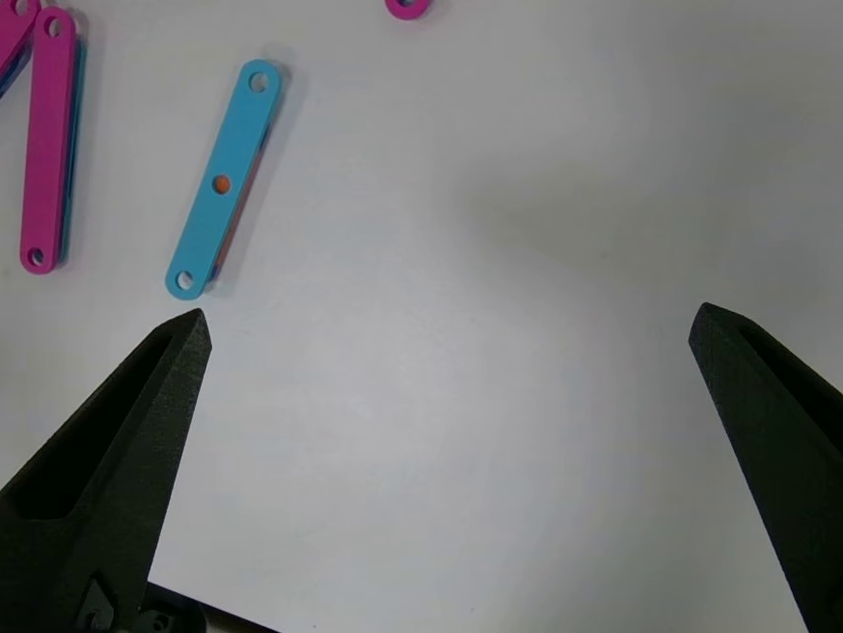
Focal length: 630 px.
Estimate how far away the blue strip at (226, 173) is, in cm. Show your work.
Real size ≈ 11.8 cm
Endpoints: (180, 298), (268, 63)
Size in the image = √((268 - 180)² + (298 - 63)²) = 251 px
Depth = focal length · real size / size in the image = 630 · 11.8 / 251 = 29.6 cm
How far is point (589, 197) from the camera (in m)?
0.288
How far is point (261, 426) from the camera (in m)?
0.330
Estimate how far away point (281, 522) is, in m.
0.336
